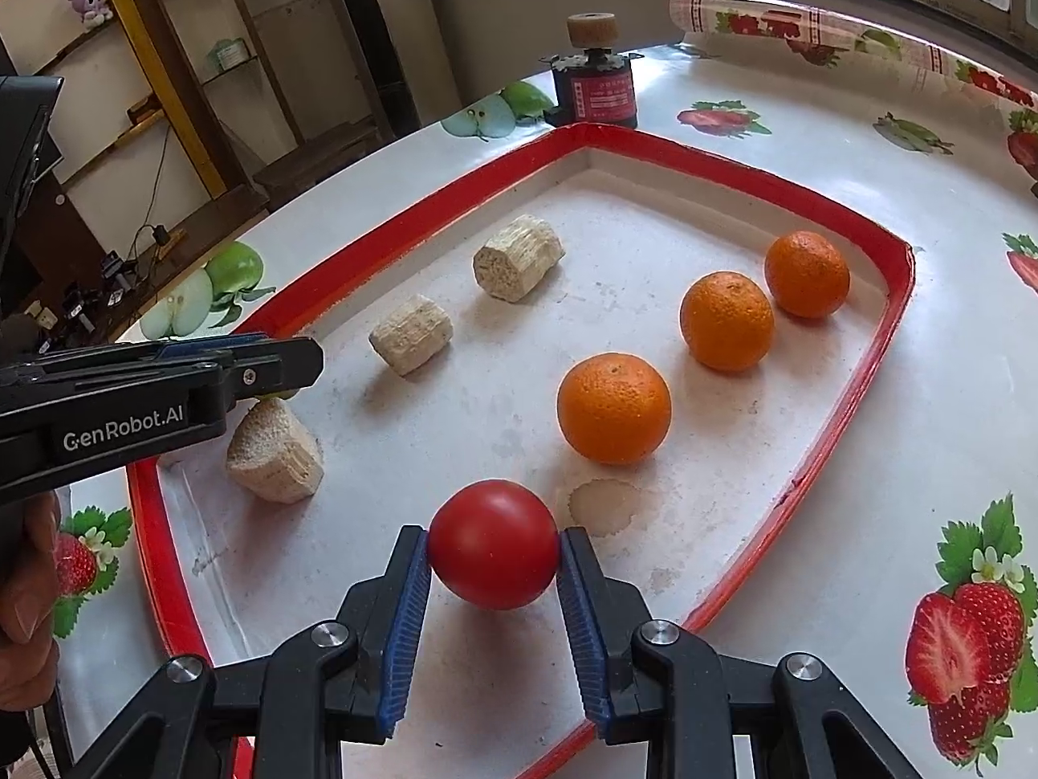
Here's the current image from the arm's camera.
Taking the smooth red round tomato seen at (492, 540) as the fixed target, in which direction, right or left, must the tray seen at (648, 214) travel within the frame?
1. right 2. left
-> 2. left
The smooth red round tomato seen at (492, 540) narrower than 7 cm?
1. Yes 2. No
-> 1. Yes
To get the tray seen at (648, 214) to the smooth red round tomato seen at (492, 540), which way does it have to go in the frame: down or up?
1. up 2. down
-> 2. down
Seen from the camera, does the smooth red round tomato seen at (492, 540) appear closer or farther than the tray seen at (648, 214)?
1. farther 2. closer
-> 2. closer
